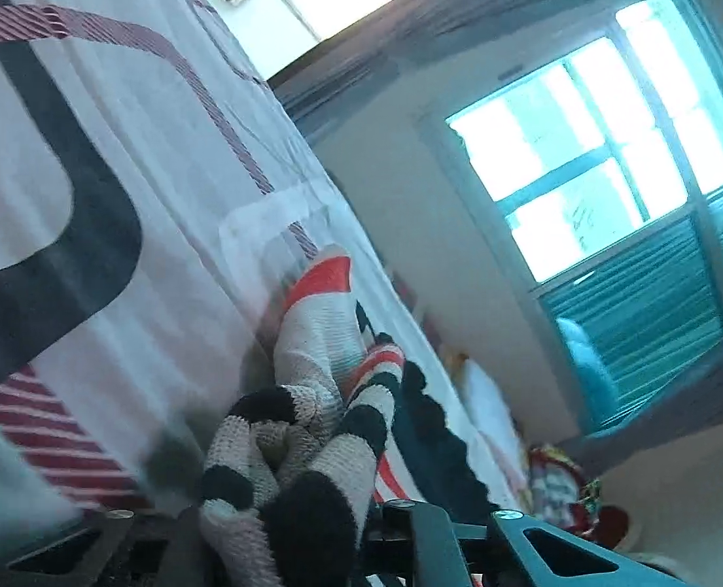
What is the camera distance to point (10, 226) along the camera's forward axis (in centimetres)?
11.8

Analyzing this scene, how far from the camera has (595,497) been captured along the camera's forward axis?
1715mm

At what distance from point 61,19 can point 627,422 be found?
2.327m

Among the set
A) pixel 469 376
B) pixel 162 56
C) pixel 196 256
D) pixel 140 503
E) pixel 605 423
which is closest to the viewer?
pixel 140 503

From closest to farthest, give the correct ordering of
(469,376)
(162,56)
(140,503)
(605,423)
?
(140,503), (162,56), (469,376), (605,423)

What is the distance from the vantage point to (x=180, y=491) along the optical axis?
5.16 inches

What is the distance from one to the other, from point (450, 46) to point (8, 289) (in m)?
1.807

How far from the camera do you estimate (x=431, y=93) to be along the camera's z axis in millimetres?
1737

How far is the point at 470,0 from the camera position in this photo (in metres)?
1.478

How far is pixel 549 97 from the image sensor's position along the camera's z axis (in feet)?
5.826

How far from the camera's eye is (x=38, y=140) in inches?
5.64

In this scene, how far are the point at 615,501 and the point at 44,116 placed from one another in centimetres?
255.1

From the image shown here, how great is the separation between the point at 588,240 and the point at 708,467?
1293mm

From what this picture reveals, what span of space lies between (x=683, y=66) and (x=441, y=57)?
1.091 meters

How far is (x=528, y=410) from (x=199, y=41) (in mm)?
2038

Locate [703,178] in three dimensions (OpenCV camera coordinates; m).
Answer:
(1.491, -0.559, 1.719)

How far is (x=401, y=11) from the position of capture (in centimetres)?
155.4

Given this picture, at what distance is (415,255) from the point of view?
191.6 centimetres

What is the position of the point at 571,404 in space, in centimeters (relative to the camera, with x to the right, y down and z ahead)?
(96.1, 46.8, 204.4)

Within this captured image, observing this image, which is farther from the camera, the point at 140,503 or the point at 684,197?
the point at 684,197

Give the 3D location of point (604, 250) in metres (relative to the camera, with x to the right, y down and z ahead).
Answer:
(1.027, -0.213, 1.894)

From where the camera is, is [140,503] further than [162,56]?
No

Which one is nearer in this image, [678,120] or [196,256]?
[196,256]
